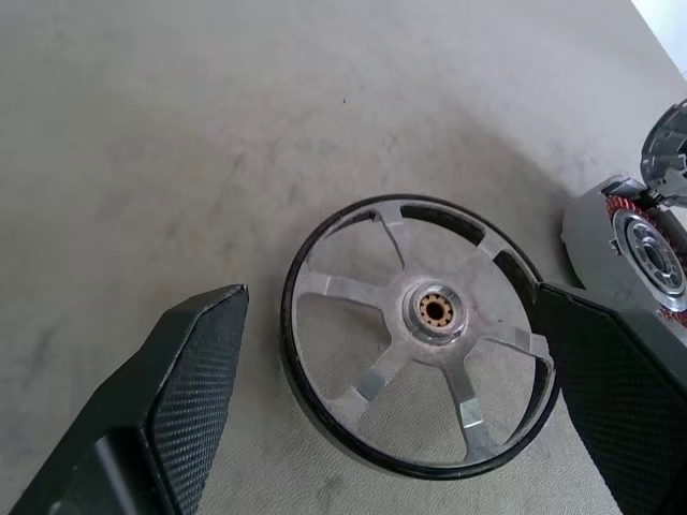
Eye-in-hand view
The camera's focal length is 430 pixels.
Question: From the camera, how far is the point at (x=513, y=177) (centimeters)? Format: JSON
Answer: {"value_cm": 22.0}

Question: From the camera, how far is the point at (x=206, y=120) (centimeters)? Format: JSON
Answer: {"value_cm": 14.9}

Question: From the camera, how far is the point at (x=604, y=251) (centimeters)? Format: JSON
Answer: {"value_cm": 18.1}

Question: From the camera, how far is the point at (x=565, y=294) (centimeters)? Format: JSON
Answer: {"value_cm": 8.9}

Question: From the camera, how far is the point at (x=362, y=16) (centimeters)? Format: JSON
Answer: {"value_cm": 23.2}

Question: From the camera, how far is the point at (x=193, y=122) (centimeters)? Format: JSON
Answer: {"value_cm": 14.5}

